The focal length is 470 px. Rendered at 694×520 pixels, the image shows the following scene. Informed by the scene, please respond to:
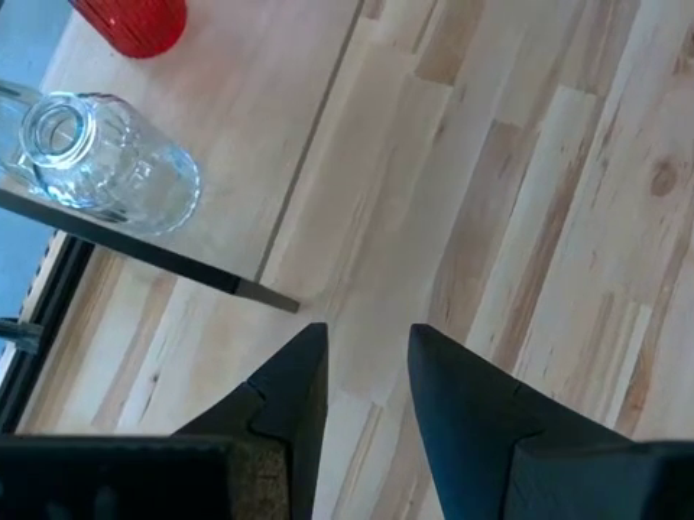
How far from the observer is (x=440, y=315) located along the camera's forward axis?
411 millimetres

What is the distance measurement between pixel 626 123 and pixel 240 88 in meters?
0.337

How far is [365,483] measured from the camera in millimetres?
395

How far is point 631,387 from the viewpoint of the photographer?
0.386 metres

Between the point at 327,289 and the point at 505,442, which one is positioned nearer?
the point at 505,442

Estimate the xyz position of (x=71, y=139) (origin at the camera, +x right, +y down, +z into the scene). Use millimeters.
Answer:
(-124, -54, 206)

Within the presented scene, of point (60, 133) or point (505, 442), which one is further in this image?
point (60, 133)

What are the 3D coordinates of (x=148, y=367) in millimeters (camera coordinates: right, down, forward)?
(-186, 101, 429)

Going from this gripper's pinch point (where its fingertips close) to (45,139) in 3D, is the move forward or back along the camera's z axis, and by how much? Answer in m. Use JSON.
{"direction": "forward", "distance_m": 0.096}

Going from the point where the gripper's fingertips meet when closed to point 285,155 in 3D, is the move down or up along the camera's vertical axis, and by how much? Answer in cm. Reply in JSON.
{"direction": "up", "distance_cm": 8.5}

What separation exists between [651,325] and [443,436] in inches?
15.24

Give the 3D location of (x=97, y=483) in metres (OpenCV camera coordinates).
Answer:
(-0.019, 0.017, 0.035)

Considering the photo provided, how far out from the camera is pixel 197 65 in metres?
0.308

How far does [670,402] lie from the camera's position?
0.382 meters

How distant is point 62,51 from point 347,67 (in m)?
0.245

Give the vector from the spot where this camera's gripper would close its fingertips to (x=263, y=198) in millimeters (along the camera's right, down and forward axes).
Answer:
(-58, -58, 179)

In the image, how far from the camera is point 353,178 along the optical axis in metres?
0.437

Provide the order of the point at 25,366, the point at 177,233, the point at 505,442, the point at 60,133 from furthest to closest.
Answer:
the point at 25,366 > the point at 177,233 > the point at 60,133 > the point at 505,442

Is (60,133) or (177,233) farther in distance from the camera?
(177,233)

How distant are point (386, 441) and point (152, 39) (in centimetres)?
35.3

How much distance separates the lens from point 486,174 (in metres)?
0.425

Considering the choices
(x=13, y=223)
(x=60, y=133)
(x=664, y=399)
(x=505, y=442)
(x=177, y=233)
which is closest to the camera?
(x=505, y=442)

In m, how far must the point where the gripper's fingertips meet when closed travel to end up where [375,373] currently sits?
0.310

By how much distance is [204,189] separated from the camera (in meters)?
0.293

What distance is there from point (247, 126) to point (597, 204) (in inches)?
12.00

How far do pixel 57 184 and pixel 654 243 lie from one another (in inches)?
17.26

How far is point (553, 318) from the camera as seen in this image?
1.315 feet
